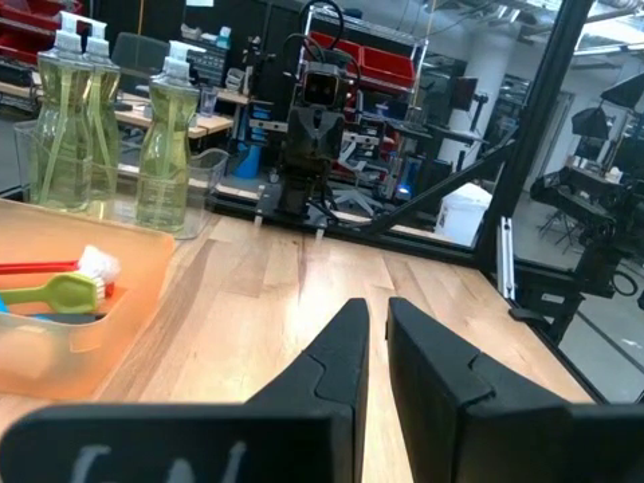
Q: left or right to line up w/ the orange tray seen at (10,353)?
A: Confirmed: left.
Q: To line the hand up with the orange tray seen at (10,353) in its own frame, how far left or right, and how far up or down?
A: It's 227 millimetres left and 107 millimetres down.
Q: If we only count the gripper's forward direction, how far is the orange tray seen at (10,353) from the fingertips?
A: 143 millimetres from the fingertips.
